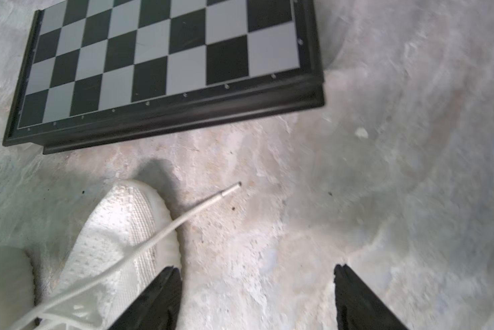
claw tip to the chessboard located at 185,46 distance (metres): 0.17
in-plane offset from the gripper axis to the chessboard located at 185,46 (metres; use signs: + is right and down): (-0.06, -0.08)
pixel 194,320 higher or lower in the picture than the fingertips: lower
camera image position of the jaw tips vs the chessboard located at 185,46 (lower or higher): lower
